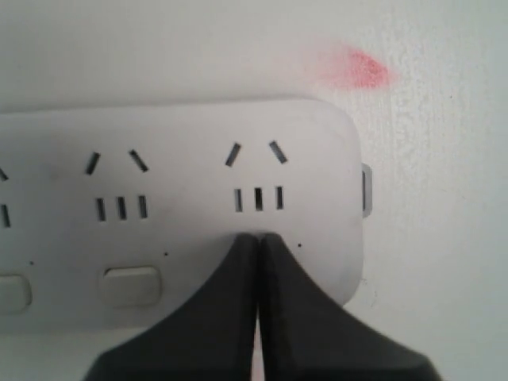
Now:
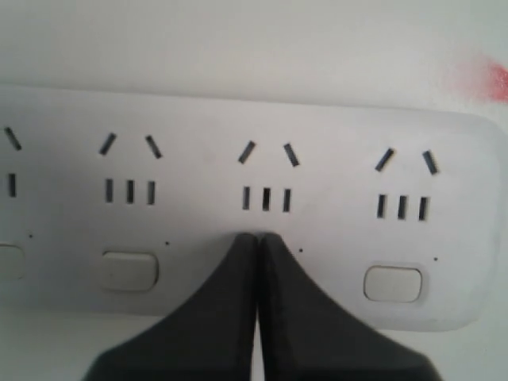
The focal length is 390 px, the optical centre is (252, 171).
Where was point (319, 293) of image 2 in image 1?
on the gripper
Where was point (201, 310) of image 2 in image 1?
on the gripper
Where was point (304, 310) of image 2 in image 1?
on the gripper
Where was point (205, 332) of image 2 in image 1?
on the gripper
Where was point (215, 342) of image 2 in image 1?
on the gripper
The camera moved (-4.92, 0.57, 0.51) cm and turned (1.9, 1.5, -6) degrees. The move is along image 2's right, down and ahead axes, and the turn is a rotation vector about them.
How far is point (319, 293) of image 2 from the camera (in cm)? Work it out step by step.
In image 1: it moves with the camera, so can't triangulate
Depth ≈ 8.3 cm
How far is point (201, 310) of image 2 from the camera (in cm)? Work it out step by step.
In image 1: it moves with the camera, so can't triangulate
Depth ≈ 7.4 cm
